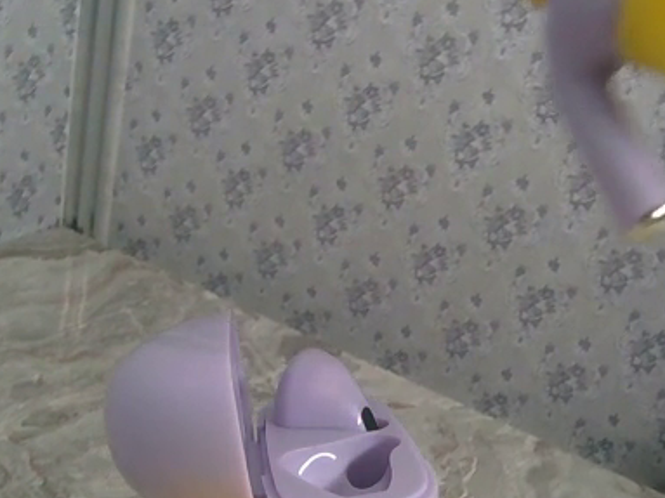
- Please tell me the depth of the spot at pixel (615, 302) as seen from the camera.
A) 0.650 m
B) 0.301 m
C) 0.139 m
- A)
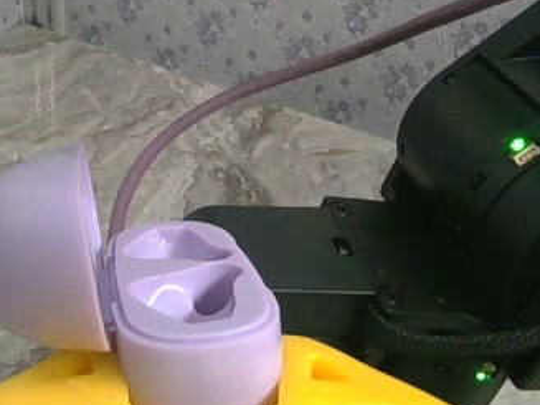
- Please tell me the depth of the spot at pixel (410, 321) as seen from the camera.
A) 0.124 m
B) 0.192 m
C) 0.081 m
D) 0.052 m
- B)
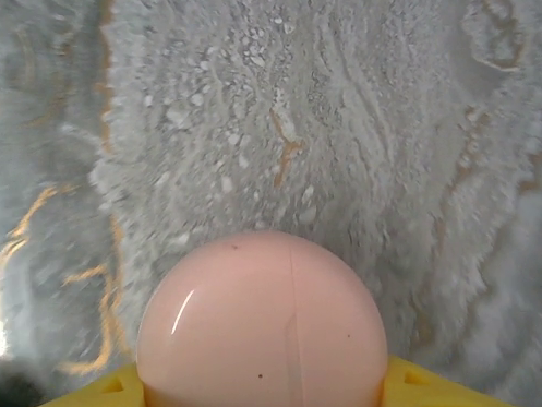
- Please tell me the depth of the spot at pixel (191, 381) as seen from the camera.
A) 0.049 m
B) 0.032 m
C) 0.113 m
D) 0.075 m
- D)
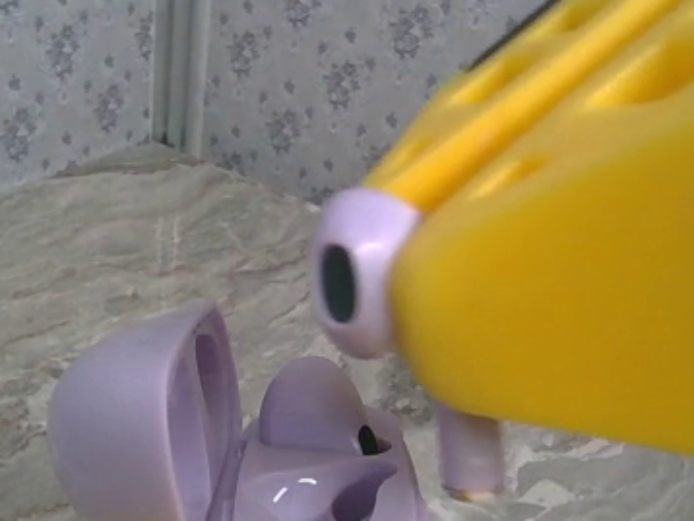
- Please tell me the depth of the spot at pixel (140, 93) as seen from the camera.
A) 1.518 m
B) 0.807 m
- B)
